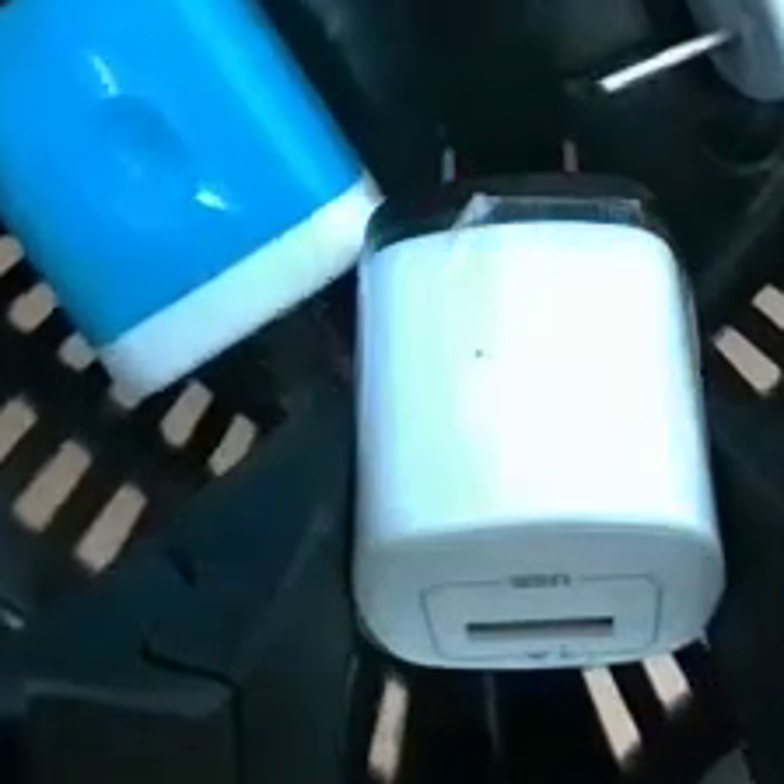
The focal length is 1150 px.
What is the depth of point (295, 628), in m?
0.07
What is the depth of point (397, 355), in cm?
9.6
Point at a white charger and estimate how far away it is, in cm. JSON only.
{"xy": [533, 547], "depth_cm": 8.7}
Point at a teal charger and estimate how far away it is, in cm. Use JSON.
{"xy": [131, 113], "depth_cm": 11.3}
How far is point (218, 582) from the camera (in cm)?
6.9
